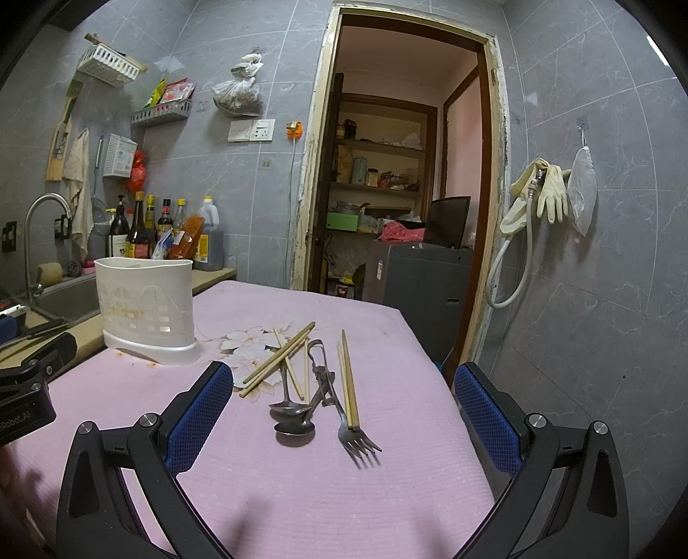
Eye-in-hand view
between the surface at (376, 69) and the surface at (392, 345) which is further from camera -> the surface at (376, 69)
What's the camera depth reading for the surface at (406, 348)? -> 42.0 cm
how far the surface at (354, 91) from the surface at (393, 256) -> 160.2 cm
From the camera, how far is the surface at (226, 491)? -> 13.5 cm
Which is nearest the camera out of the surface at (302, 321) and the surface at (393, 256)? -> the surface at (302, 321)
